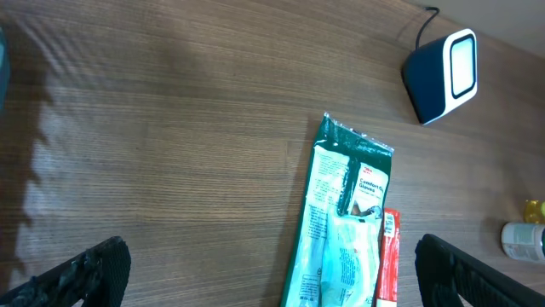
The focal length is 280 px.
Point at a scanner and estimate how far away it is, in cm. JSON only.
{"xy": [443, 76], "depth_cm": 39.4}
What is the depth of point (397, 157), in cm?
42.8
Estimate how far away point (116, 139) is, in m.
0.274
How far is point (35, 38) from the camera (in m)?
0.260
